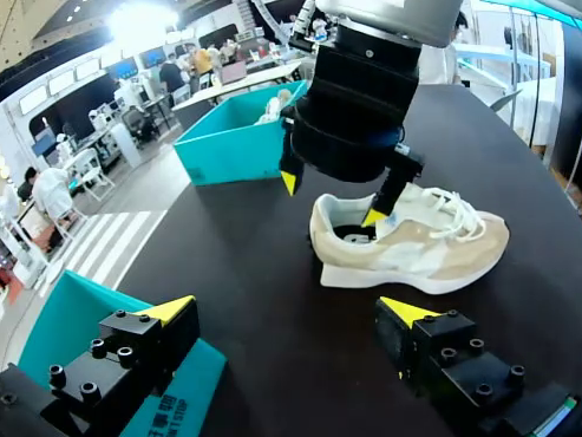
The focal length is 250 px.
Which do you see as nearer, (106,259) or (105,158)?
(106,259)

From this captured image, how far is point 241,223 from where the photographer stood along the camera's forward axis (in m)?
0.494

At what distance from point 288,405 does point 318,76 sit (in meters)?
0.326

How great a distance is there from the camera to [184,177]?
2634 millimetres

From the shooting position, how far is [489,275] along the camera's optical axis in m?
0.266

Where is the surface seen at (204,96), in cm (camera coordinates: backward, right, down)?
(-220.8, -87.4, -123.1)

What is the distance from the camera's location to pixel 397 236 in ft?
0.836

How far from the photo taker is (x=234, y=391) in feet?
0.840

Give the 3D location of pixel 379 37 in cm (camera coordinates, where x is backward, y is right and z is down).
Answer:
(-11.3, 5.3, -10.7)

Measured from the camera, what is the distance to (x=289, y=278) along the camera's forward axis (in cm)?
37.1

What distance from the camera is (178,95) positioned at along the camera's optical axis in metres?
4.196

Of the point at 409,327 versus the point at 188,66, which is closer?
the point at 409,327

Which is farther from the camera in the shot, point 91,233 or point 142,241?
point 91,233

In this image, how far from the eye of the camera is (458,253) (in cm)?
25.1

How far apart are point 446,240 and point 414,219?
5.4 cm

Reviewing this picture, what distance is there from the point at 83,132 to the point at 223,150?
618.1 centimetres

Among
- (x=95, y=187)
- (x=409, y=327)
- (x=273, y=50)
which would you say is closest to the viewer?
(x=409, y=327)

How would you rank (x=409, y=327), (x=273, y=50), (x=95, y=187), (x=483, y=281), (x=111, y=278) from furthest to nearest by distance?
(x=95, y=187) > (x=273, y=50) > (x=111, y=278) > (x=483, y=281) > (x=409, y=327)

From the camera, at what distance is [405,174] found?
7.94 inches

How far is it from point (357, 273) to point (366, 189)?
0.710 ft

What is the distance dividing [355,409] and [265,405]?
10.6 cm

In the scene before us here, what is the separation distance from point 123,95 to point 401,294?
20.418 feet

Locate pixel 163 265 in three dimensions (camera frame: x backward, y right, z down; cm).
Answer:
(-46.2, -26.2, 9.9)
